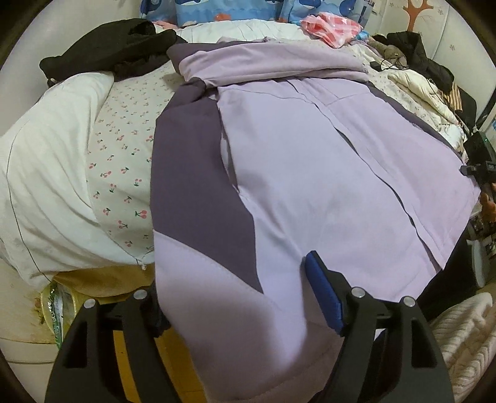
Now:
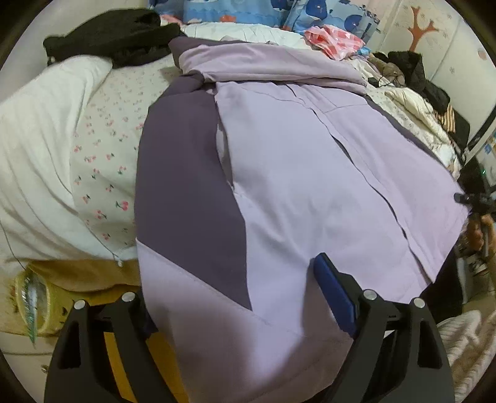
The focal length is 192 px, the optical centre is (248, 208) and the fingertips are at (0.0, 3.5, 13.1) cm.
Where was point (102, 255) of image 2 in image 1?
[126, 261]
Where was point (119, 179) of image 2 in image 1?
[136, 191]
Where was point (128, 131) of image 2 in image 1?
[138, 144]
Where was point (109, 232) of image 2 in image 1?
[131, 239]
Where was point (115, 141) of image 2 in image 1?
[128, 155]
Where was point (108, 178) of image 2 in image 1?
[126, 191]
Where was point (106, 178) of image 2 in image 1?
[123, 190]
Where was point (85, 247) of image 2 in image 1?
[109, 255]
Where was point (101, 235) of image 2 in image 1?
[123, 242]
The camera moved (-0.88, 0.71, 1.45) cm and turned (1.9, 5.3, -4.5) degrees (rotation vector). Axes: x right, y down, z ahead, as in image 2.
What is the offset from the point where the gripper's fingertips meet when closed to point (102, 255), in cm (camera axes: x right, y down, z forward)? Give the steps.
Same point in image 1: (126, 261)
Lens distortion: too large to triangulate
Estimated depth ~ 23.4 cm
Right of the camera ~ -23.3 cm
Down from the camera ~ 7.5 cm
From the fingertips = (right, down, depth) - fingertips = (-23.3, 7.5, 23.4) - (0.0, 3.5, 13.1) = (-23.3, 4.0, 10.3) cm
Would closing now pinch that exact spot? no
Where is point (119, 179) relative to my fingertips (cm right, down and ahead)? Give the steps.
Same point in image 1: (136, 191)
Lens distortion: too large to triangulate
Estimated depth ~ 20.4 cm
Right of the camera ~ -16.5 cm
Down from the camera ~ -3.7 cm
From the fingertips = (right, down, depth) - fingertips = (-16.5, -3.7, 20.4) - (0.0, 3.5, 13.1) = (-16.5, -7.2, 7.3) cm
Would closing now pinch that exact spot? no
